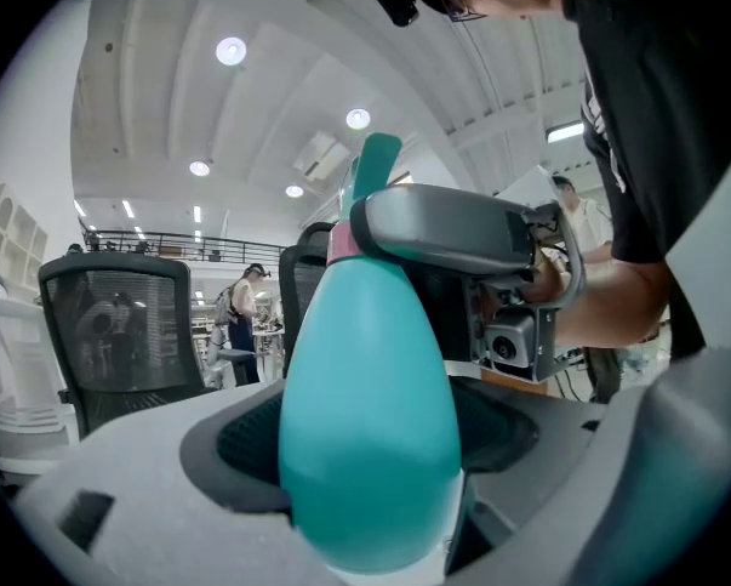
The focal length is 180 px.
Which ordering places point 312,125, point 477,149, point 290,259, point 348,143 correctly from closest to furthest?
point 290,259 → point 477,149 → point 312,125 → point 348,143

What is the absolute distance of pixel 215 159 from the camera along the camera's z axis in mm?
3600

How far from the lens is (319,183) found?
566.5cm

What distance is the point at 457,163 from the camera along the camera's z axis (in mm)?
1771

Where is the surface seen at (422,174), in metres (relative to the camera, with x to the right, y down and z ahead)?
(1.376, -2.869, 3.835)

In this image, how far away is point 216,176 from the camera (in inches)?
157.27

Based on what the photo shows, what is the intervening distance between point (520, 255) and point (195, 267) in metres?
6.340

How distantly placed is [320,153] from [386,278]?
5682 millimetres

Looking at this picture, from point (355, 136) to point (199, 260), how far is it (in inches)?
218.75

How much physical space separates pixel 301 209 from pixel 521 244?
7.277 m

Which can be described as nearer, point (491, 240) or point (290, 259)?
point (491, 240)

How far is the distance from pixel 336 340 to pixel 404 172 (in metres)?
5.371

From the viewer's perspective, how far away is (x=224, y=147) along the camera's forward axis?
11.171 feet

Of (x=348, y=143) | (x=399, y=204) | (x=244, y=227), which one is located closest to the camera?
(x=399, y=204)

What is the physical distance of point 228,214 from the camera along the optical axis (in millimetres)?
4679

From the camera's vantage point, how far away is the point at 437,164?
11.553 feet

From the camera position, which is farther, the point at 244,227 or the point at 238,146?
the point at 244,227

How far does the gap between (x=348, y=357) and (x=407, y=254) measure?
4.7 cm

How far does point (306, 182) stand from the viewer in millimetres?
5497

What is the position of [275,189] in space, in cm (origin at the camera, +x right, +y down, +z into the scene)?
(-310.2, -356.4, 543.6)

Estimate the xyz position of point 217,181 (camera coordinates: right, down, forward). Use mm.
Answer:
(-4470, -3365, 4083)

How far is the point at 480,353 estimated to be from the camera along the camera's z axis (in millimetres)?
127
